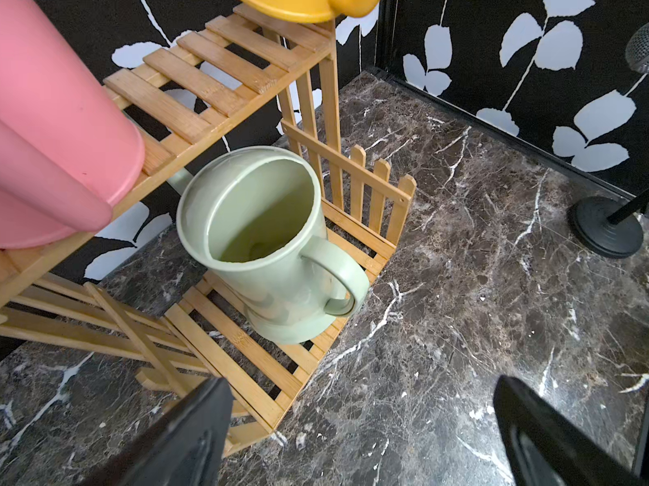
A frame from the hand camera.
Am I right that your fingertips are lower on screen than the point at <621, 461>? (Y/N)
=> N
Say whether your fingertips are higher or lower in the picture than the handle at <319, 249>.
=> lower
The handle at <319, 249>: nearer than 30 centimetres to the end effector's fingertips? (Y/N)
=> Y
